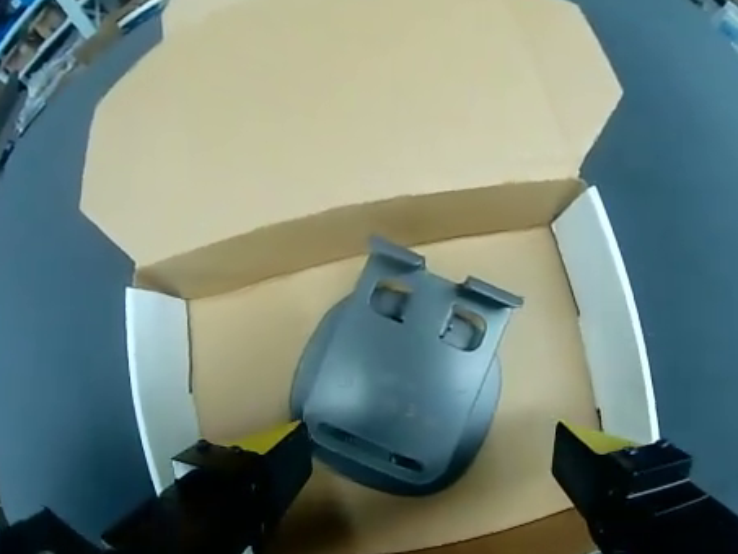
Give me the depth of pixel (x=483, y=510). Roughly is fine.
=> It's about 0.12 meters away.
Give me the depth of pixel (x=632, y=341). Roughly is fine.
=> It's about 0.10 meters away.
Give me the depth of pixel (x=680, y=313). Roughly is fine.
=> It's about 0.13 meters away.
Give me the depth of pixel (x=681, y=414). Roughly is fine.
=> It's about 0.12 meters away.
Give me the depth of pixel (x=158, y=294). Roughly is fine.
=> It's about 0.14 meters away.
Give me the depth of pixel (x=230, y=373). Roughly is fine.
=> It's about 0.15 meters away.
